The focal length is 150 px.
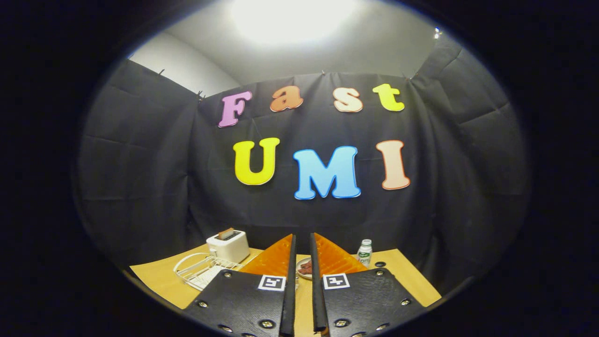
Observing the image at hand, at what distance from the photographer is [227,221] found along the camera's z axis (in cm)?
87.8

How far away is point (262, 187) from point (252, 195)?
9.3 cm

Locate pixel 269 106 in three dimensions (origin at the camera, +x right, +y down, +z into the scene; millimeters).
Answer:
(-243, -548, 961)

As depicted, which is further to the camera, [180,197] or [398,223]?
[180,197]

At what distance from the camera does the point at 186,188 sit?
0.955m

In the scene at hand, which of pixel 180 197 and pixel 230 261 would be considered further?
pixel 180 197

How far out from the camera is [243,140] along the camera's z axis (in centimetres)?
94.5

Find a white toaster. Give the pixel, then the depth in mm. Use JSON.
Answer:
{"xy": [228, 246], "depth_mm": 550}

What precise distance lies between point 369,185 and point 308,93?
792 mm

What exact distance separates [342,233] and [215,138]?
1.134 metres

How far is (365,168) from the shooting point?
0.774 meters

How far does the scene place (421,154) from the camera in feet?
2.352

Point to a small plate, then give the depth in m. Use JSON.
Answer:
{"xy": [302, 261], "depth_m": 0.617}

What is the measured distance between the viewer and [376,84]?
844mm

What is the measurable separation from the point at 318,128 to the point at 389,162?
18.06 inches

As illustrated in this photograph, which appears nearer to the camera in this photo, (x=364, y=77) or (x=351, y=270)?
(x=351, y=270)

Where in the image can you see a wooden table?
(159,278)

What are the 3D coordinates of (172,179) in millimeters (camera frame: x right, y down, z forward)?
(-987, 42, 837)

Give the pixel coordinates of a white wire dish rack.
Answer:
(199, 267)

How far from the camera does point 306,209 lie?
806 mm

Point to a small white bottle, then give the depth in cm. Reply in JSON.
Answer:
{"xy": [364, 252], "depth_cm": 46.0}

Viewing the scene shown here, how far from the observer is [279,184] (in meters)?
0.855
